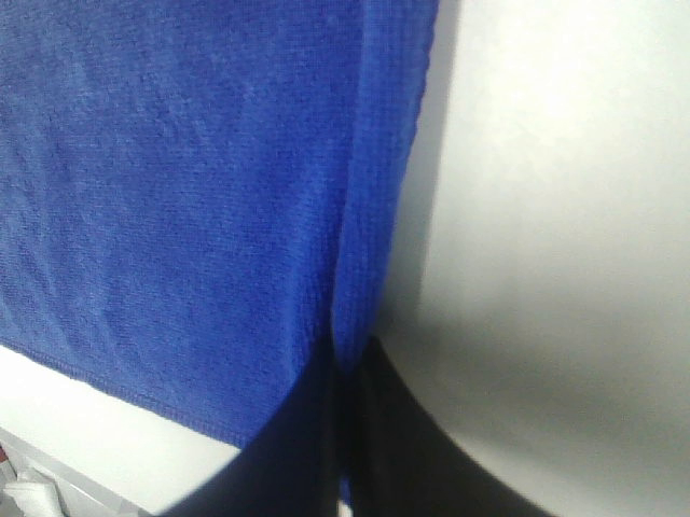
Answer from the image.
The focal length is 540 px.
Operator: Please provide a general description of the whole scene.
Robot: A blue piece of fabric lies on a pale, plain surface, with a fold or raised edge running along its right side. A dark, pointed shape, probably part of the gripper, extends into view from the bottom of the photo. Some indistinct items are partly visible in the lower left corner.
Operator: What depth does the camera see the surface at (276,436) at (m)?
Robot: 0.079 m.
Operator: Say how far the surface at (13,201) is from the spot at (361,270). Give it in m.
Robot: 0.114 m.
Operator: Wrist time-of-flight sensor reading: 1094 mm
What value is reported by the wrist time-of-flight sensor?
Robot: The reported value is 1094 mm.
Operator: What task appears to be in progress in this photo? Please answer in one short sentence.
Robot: The gripper appears to be handling or folding a piece of fabric.
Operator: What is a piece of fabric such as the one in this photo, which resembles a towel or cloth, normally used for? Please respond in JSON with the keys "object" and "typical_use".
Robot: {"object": "towel or cloth", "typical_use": "drying or wiping"}
